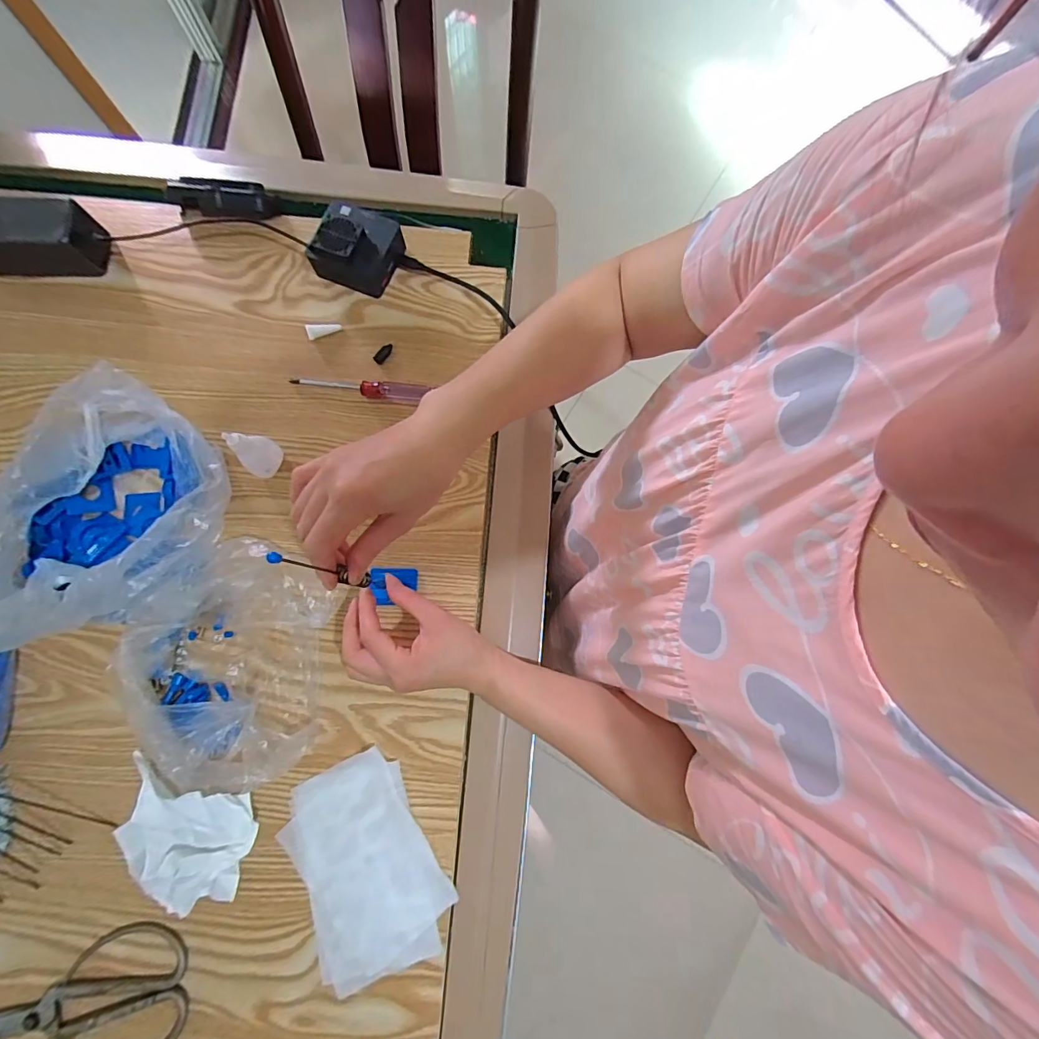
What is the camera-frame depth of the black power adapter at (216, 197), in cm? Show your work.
Opposite edges: (166, 195), (278, 204)
Actual size across the line of sight ≈ 11.9 cm
Apparent size = √((278 − 166)² + (204 − 195)²) = 112 px
Focal length ≈ 470 px
Depth = focal length × actual size ÷ apparent size = 470 × 11.9 ÷ 112 = 49.9 cm
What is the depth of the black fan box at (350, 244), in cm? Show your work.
Opposite edges: (317, 228), (399, 265)
Actual size across the line of sight ≈ 9.4 cm
Apparent size = √((399 − 317)² + (265 − 228)²) = 90 px
Depth = focal length × actual size ÷ apparent size = 470 × 9.4 ÷ 90 = 49.1 cm
